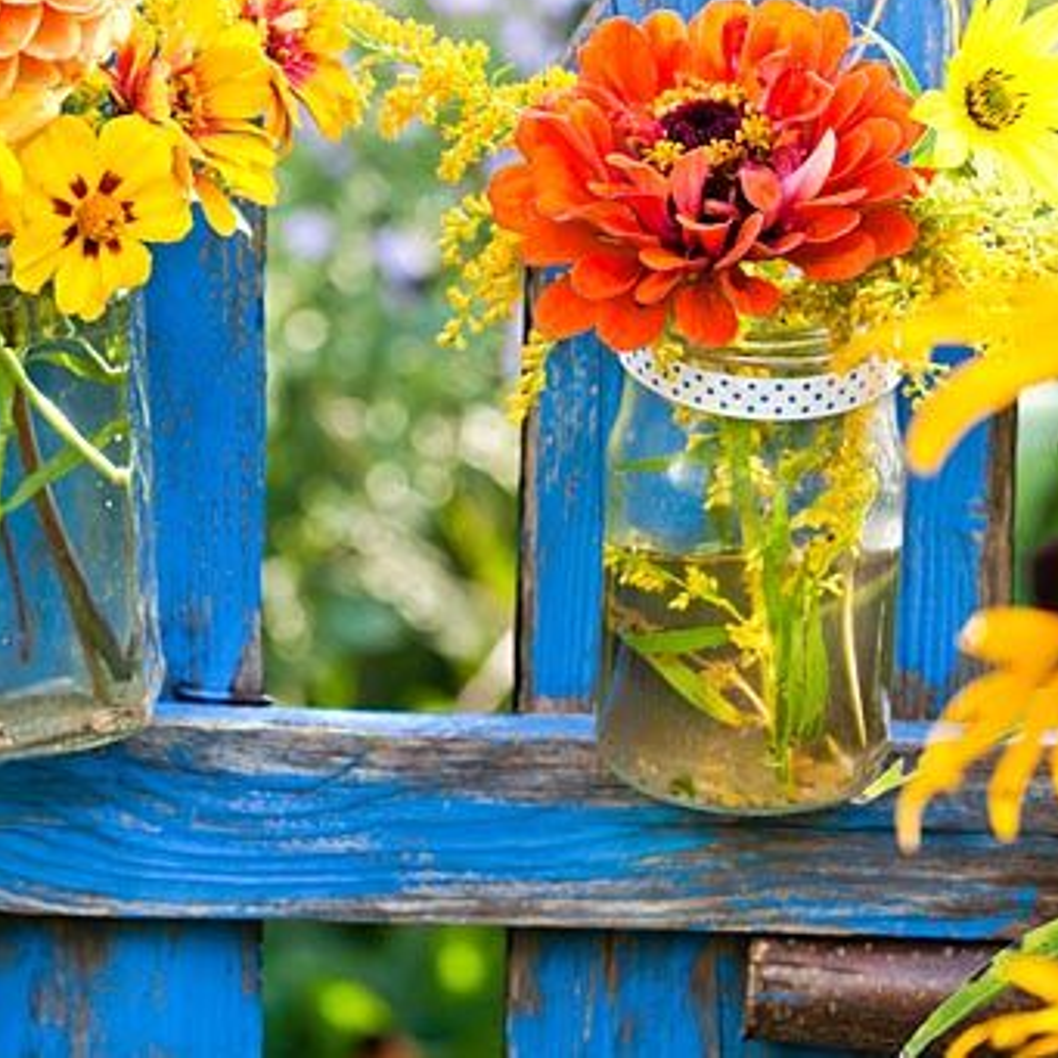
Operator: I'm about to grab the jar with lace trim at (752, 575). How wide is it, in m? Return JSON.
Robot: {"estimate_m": 0.08}
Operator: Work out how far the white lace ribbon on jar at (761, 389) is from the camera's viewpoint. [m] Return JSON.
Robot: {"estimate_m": 1.32}
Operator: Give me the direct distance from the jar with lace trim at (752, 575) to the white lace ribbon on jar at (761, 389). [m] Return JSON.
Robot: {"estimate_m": 0.06}
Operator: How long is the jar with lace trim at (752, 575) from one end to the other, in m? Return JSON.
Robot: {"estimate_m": 0.14}
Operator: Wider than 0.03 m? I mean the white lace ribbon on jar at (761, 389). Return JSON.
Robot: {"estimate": false}
